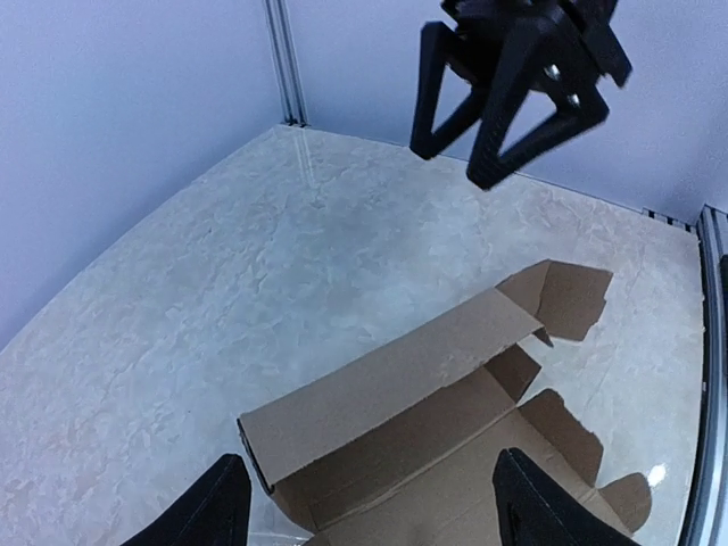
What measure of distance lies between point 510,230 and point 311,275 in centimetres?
22.3

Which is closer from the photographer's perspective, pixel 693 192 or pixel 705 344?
pixel 705 344

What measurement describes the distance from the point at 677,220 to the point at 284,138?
2.110ft

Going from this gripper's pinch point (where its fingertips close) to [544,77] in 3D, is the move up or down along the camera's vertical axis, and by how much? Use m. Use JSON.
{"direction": "up", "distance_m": 0.138}

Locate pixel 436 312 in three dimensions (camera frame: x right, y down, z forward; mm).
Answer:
(64, 35, 359)

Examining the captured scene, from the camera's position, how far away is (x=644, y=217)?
0.424 metres

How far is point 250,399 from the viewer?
1.025 ft

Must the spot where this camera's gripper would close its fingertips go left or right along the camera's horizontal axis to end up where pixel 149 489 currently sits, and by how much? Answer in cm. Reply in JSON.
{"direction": "left", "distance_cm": 17.3}

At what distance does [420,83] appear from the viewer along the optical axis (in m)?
0.206

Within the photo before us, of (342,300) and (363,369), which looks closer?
(363,369)

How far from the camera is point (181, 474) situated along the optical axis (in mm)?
267

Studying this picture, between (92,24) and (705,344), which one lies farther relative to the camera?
(92,24)

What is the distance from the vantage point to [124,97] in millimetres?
448

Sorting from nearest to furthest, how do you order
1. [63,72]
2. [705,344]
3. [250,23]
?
[705,344] < [63,72] < [250,23]

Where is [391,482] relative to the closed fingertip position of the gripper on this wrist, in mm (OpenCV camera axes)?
(18, 96, 162)

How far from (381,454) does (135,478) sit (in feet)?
0.668

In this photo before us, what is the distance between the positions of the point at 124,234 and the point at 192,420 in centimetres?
36.0

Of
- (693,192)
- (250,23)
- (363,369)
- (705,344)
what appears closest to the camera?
(363,369)

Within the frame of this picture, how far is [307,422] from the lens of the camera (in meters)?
0.196

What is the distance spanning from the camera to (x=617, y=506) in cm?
21.1

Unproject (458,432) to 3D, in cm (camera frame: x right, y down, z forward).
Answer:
(7.0, 11.8, 27.7)

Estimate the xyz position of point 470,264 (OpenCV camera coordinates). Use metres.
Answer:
(0.106, -0.010, 0.397)

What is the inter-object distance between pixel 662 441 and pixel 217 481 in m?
0.327

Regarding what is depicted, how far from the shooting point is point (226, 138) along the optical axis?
2.095ft

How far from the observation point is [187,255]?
0.453 meters

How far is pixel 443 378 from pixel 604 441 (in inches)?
6.65

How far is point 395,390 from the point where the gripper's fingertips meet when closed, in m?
0.109
